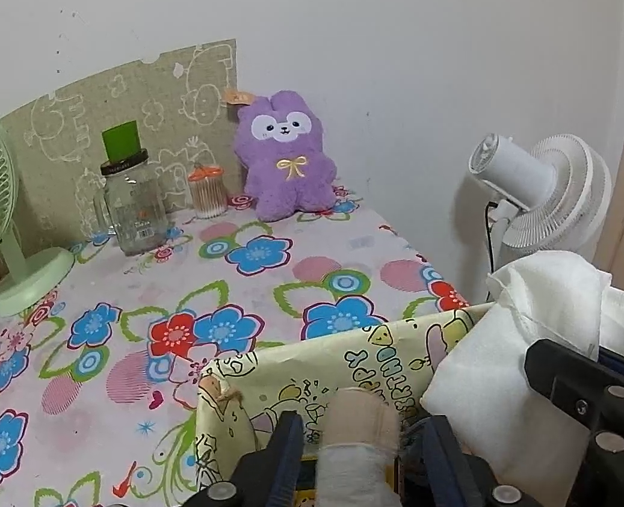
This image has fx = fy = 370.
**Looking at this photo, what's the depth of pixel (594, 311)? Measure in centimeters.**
10.1 cm

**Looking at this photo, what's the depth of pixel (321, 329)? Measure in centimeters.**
33.0 cm

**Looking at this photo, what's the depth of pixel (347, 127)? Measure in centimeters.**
66.8 cm

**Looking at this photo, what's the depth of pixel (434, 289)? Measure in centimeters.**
36.6 cm

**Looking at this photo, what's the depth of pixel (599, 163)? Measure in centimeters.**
52.7 cm

